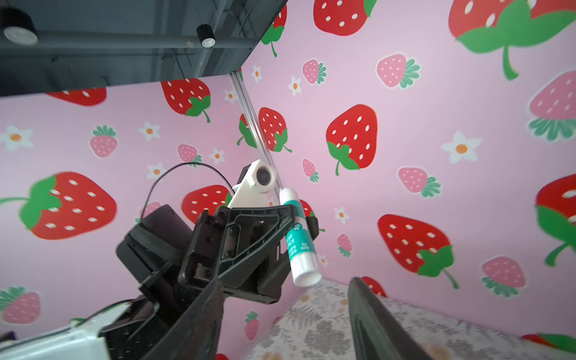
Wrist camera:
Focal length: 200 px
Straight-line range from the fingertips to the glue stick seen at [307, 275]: 1.4 in.
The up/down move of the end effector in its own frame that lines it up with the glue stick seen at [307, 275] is 0.8 in down.
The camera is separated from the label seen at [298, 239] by 5.8 in.
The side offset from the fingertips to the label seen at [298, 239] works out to 0.4 in right.
